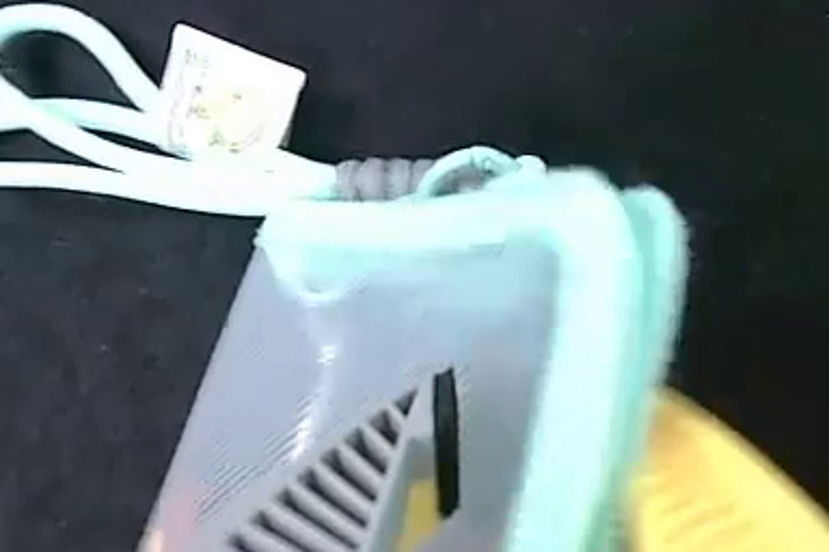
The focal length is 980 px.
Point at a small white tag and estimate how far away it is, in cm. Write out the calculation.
Position in the image: (232, 93)
Edge pixels: (163, 83), (289, 122)
Span in pixels = √((289 − 163)² + (122 − 83)²) = 132 px
True span ≈ 3.0 cm
Distance = focal length × true span ÷ span in pixels = 980 × 3.0 ÷ 132 = 22.3 cm
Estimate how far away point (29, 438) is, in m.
0.209
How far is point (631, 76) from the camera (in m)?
0.220
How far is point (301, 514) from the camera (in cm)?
9.8
